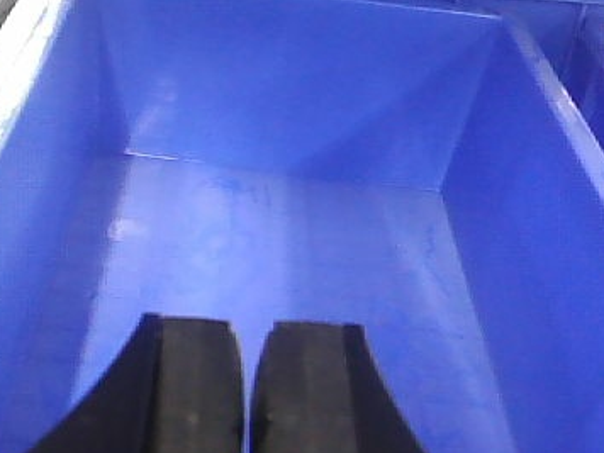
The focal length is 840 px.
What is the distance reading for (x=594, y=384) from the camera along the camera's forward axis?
0.45 m

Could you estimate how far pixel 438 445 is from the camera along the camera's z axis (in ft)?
1.73

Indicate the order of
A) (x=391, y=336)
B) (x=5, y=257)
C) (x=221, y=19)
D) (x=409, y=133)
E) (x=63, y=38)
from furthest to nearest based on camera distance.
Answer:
(x=409, y=133)
(x=221, y=19)
(x=391, y=336)
(x=63, y=38)
(x=5, y=257)

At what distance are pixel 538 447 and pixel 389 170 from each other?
0.29 metres

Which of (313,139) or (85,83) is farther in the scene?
(313,139)

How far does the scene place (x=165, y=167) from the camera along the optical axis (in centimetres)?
70.6

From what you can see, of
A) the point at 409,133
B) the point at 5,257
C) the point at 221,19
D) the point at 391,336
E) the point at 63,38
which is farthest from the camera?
the point at 409,133

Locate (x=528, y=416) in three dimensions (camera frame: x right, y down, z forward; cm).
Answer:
(13.3, 11.2, 51.9)

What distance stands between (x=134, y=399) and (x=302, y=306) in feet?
1.67

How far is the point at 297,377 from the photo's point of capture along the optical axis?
0.10m

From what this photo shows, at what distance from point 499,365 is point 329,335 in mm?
477

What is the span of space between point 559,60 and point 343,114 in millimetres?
176

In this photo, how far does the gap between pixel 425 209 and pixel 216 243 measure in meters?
0.19

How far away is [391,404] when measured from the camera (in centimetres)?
10.3

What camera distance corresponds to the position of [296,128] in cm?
70.1

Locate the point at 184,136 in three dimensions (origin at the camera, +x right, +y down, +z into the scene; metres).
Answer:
(-0.100, -0.076, 0.702)

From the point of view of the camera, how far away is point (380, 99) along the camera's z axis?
0.69 m

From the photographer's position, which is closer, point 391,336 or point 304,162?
point 391,336

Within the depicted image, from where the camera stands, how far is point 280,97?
0.68 metres

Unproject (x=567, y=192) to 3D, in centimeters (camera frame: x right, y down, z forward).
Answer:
(15.5, -2.0, 51.0)

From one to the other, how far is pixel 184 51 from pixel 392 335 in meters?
0.27

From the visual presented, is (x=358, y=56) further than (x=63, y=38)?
Yes

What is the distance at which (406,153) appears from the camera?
2.354 feet
